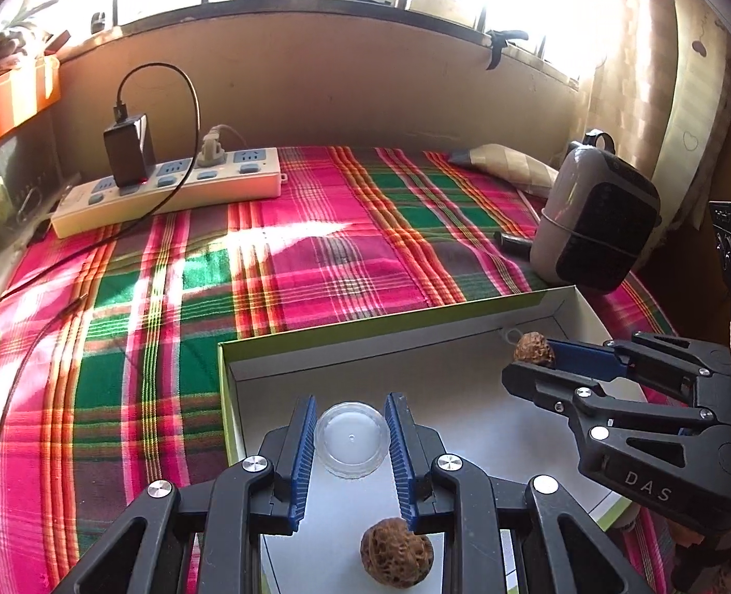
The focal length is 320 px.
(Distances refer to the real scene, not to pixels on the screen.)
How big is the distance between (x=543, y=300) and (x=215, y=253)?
241 mm

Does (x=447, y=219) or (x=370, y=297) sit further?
(x=447, y=219)

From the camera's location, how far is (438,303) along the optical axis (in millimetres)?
220

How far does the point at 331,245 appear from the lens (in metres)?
0.24

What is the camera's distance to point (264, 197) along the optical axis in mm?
282

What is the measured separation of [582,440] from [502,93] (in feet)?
1.87

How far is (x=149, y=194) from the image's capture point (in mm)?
235

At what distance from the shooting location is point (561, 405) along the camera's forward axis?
0.379ft

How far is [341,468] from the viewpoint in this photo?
98 millimetres

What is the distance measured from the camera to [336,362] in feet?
0.56

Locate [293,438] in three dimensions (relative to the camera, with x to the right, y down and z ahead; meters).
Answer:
(-0.020, 0.040, 0.083)

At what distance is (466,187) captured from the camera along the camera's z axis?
1.233ft

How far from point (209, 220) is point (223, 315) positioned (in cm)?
11.3

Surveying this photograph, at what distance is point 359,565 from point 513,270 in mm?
250

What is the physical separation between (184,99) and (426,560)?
532mm

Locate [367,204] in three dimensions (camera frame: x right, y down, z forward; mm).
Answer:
(2, -89, 300)

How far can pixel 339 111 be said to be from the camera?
423 millimetres

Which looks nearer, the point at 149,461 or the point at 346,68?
the point at 149,461

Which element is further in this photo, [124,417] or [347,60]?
[347,60]

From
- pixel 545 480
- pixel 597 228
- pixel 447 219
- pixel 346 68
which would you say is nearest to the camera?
pixel 545 480

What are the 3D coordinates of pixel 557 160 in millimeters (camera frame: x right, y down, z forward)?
(424, -308, 567)

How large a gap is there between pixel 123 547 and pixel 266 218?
25.7cm

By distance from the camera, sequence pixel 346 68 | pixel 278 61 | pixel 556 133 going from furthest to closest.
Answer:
pixel 556 133
pixel 346 68
pixel 278 61
